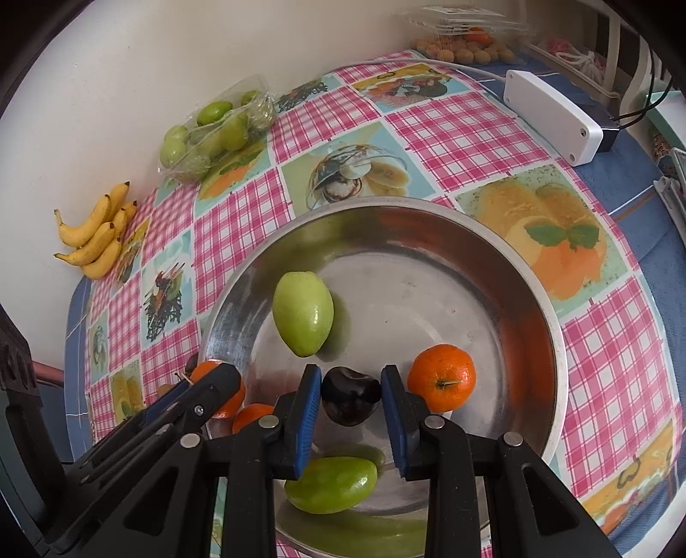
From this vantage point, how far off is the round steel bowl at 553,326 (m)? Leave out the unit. 0.11
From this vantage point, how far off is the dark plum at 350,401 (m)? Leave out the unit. 0.11
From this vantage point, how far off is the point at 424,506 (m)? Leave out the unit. 0.13
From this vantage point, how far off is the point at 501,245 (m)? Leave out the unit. 0.13
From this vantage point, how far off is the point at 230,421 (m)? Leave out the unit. 0.17
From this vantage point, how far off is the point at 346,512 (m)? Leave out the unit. 0.14
